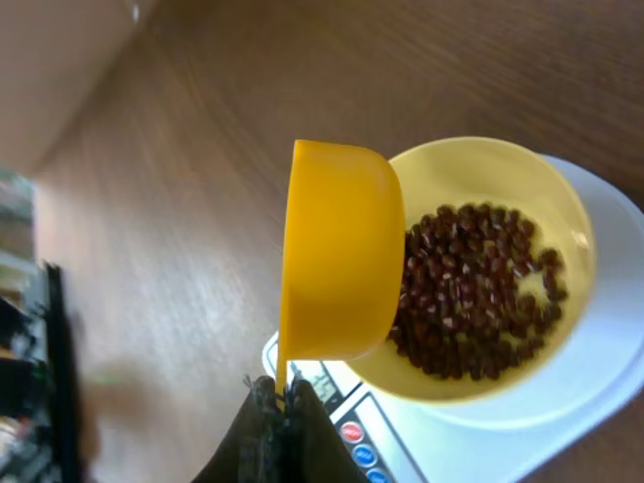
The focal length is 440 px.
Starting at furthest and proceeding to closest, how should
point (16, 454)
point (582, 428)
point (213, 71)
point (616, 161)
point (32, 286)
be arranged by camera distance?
point (32, 286) → point (213, 71) → point (16, 454) → point (616, 161) → point (582, 428)

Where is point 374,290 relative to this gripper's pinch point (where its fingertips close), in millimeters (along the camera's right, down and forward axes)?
(21, -22, 18)

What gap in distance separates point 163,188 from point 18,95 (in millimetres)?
499

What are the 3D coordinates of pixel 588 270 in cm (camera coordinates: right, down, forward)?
(9.5, 1.0, 16.4)

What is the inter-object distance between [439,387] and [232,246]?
10.08 inches

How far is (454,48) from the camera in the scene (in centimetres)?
34.0

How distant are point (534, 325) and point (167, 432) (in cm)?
30.9

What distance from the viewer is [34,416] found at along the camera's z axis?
0.44 meters

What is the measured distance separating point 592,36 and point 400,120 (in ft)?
0.42

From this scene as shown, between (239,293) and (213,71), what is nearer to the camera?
(239,293)

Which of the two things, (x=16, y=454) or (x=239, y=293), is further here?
(x=16, y=454)

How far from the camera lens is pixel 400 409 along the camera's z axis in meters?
0.24

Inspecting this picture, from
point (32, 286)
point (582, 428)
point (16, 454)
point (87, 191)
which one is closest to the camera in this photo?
point (582, 428)

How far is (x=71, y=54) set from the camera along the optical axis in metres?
0.77

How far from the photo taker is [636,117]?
0.25 metres

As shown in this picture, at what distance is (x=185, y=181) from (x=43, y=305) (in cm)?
26.1

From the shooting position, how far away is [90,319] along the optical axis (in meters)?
0.51

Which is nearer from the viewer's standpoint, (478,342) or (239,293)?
(478,342)

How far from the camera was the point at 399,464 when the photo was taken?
9.04 inches

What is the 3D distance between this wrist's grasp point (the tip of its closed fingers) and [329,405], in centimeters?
18.5

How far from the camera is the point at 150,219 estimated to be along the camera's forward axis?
507 millimetres

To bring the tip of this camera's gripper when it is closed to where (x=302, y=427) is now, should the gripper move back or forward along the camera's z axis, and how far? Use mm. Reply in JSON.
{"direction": "back", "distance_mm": 24}

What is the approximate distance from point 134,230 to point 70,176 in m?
0.30

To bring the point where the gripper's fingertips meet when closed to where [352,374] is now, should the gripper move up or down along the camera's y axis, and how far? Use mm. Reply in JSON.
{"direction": "down", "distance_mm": 45}

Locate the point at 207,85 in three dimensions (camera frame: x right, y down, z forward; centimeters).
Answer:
(-14.8, -20.1, 54.8)

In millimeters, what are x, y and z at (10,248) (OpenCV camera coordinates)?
(-1785, 42, 2344)

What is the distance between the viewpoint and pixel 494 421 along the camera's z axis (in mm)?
202
